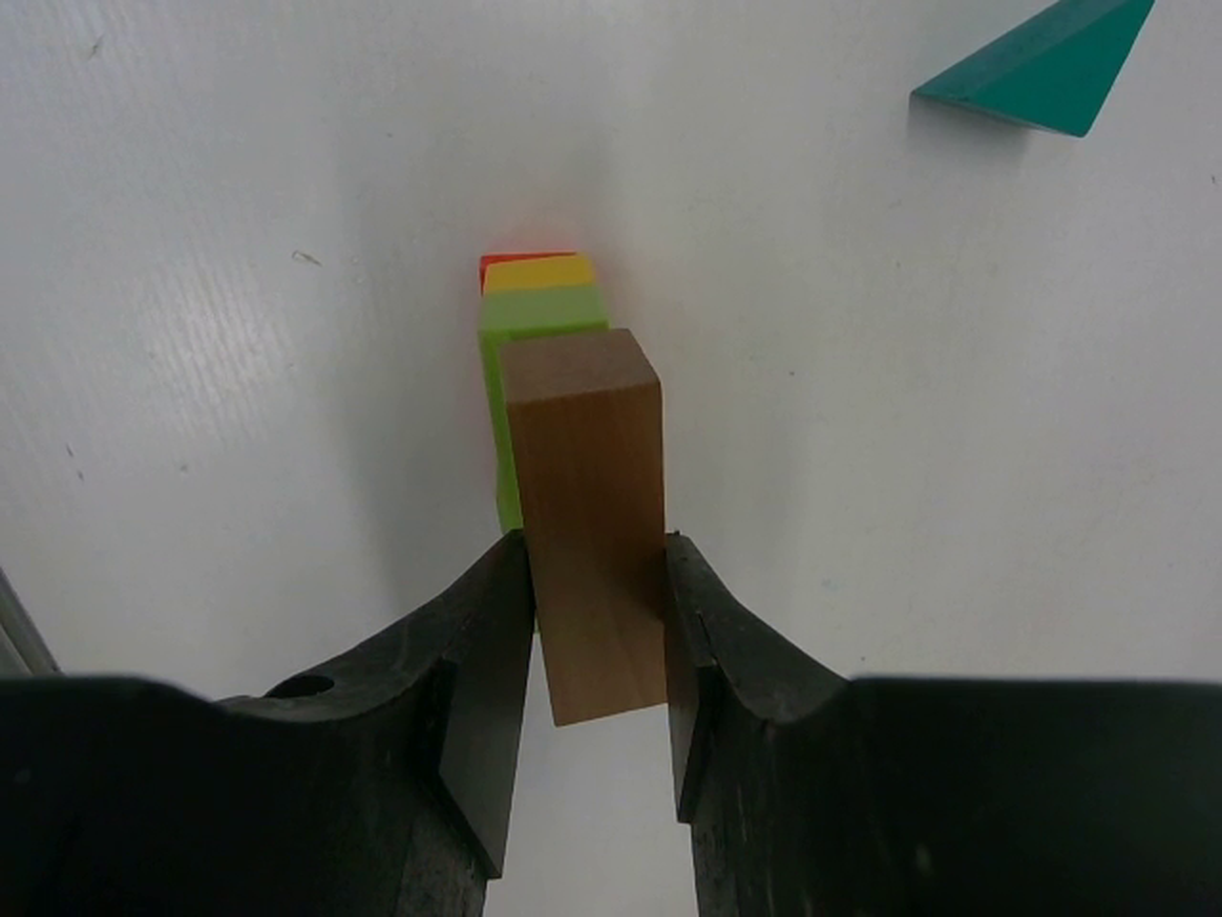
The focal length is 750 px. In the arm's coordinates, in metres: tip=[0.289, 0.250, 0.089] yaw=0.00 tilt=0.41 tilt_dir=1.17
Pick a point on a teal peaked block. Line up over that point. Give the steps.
Teal peaked block: pixel (1045, 75)
Where the gripper would land: (598, 549)
Gap right in the image ≈ 0.107 m
Gap up in the image ≈ 0.083 m
Image right, in the arm's axes = (cos(yaw), sin(yaw)) = (cos(0.00), sin(0.00)) = (1.000, 0.000)
Image up, in the arm's axes = (-sin(yaw), cos(yaw)) = (0.000, 1.000)
Move = gap right × image right + gap up × image up = 0.107 × (1.000, 0.000) + 0.083 × (0.000, 1.000) = (0.107, 0.083) m
New position = tip + move = (0.289, 0.250) + (0.107, 0.083) = (0.396, 0.333) m
Length of the move = √(0.107² + 0.083²) = 0.135 m
Lined up before moving (within 0.02 m)? 0.135 ≥ 0.02, so no
